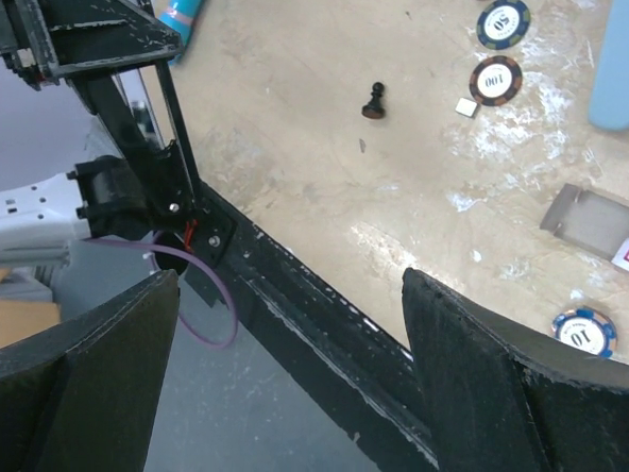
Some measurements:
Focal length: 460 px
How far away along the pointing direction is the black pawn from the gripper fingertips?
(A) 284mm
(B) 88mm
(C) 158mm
A
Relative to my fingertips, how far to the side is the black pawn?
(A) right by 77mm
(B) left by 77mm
A
